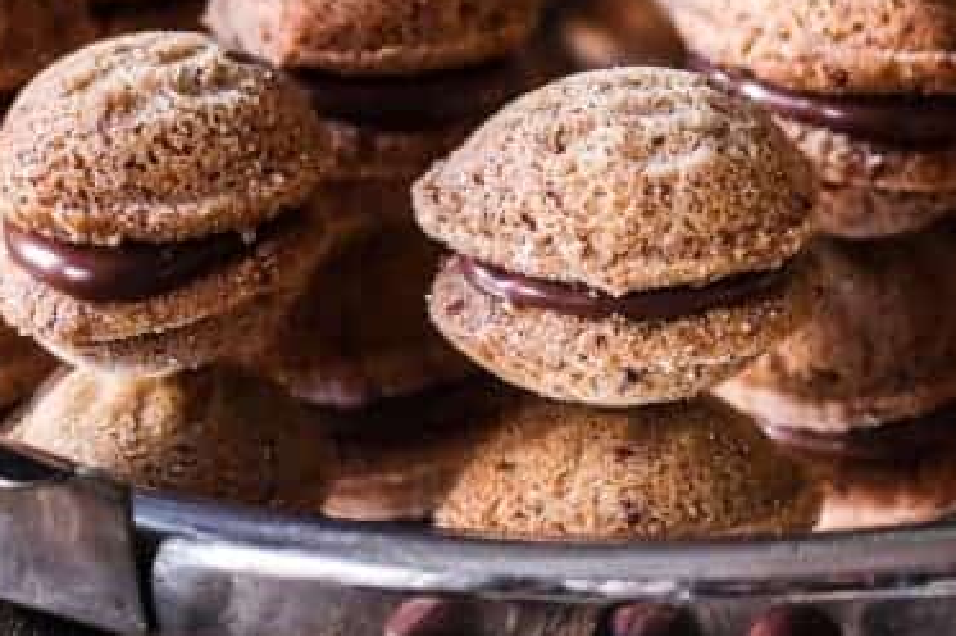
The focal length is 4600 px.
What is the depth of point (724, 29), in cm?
51.0
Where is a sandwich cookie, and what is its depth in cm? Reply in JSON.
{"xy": [621, 237], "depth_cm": 45.8}
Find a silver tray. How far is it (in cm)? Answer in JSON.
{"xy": [560, 603], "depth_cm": 42.8}
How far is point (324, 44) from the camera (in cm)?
51.2
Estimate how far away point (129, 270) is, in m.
0.471
